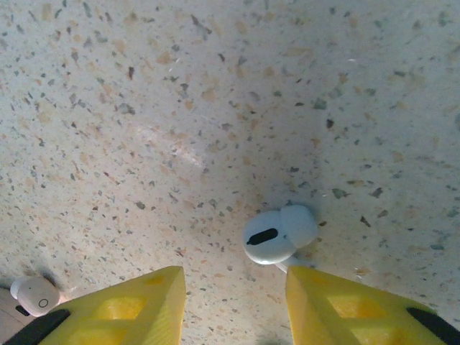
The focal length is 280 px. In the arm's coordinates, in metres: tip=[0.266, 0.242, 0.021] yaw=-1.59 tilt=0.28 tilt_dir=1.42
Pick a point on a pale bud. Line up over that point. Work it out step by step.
Pale bud: pixel (36, 292)
Where the gripper would land: (243, 257)
Gap right in the image ≈ -0.108 m
Gap up in the image ≈ -0.043 m
Image right, in the arm's axes = (cos(yaw), sin(yaw)) = (cos(-1.59), sin(-1.59)) = (-0.019, -1.000)
Image up, in the arm's axes = (-sin(yaw), cos(yaw)) = (1.000, -0.019)
Move = gap right × image right + gap up × image up = -0.108 × (-0.019, -1.000) + (-0.043) × (1.000, -0.019) = (-0.041, 0.109) m
Target = tip + move = (0.266, 0.242) + (-0.041, 0.109) = (0.225, 0.351) m
Distance to move = √((-0.041)² + 0.109²) = 0.116 m
Lined up before moving (within 0.02 m)? 0.116 ≥ 0.02, so no
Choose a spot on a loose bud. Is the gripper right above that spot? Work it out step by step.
Loose bud: pixel (277, 236)
Where the gripper would land: (243, 257)
Gap right in the image ≈ 0.013 m
Gap up in the image ≈ 0.015 m
Image right, in the arm's axes = (cos(yaw), sin(yaw)) = (cos(-1.59), sin(-1.59)) = (-0.019, -1.000)
Image up, in the arm's axes = (-sin(yaw), cos(yaw)) = (1.000, -0.019)
Move = gap right × image right + gap up × image up = 0.013 × (-0.019, -1.000) + 0.015 × (1.000, -0.019) = (0.015, -0.013) m
Target = tip + move = (0.266, 0.242) + (0.015, -0.013) = (0.281, 0.229) m
Distance to move = √(0.015² + (-0.013)²) = 0.01985 m
Lined up (within 0.02 m)? 0.01985 < 0.02, so yes
